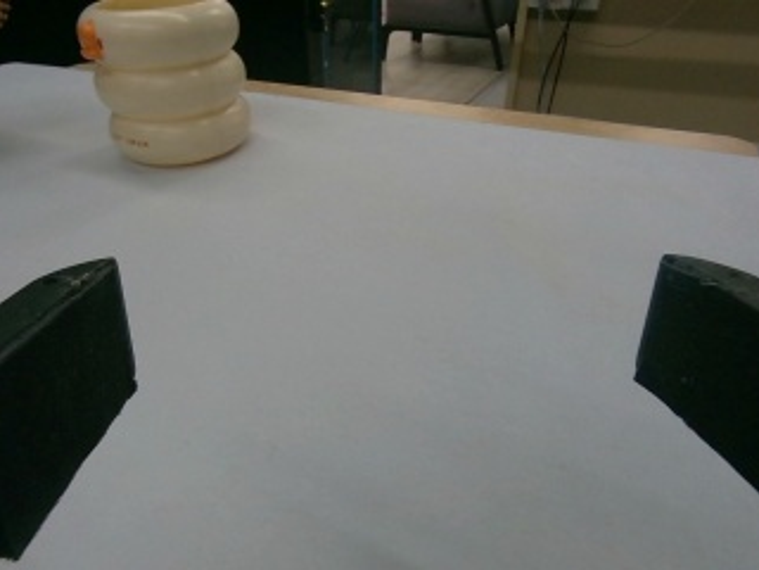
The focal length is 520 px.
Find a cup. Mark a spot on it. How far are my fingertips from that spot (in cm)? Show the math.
Where the fingertips would meet: pixel (388, 314), depth ≈ 11.2 cm
Cup: pixel (167, 81), depth ≈ 32.9 cm
Ahead = object depth − fingertip depth = 32.9 − 11.2 = 21.7 cm
Right of the fingertips ≈ -12.5 cm
Down from the fingertips ≈ -13.6 cm
Straight-line distance = √(ahead² + right² + down²) = √(21.7² + (-12.5)² + (-13.6)²) = 28.5 cm
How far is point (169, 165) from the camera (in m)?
0.36
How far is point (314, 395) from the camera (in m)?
0.19
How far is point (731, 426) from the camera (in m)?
0.07
